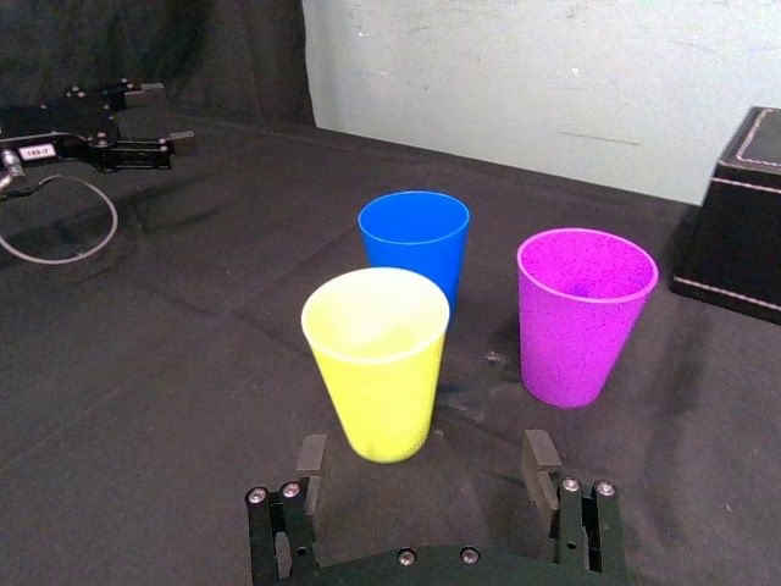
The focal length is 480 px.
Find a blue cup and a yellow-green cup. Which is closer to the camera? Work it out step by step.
Blue cup: at (413, 231), depth ~ 31.5 cm
Yellow-green cup: at (375, 322), depth ~ 24.1 cm
Comparison: 24.1 < 31.5
Closer to the camera: yellow-green cup
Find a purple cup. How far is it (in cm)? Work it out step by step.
Position in the image: (587, 281)
Endpoints: (525, 386), (604, 232)
Span in the image = sqrt((604 - 525)**2 + (386 - 232)**2) = 173 px
Real span ~ 9.3 cm
Depth = focal length * real span / span in the image = 480 * 9.3 / 173 = 25.8 cm
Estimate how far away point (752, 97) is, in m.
0.57
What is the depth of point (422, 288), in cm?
22.4
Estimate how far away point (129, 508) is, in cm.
22.9
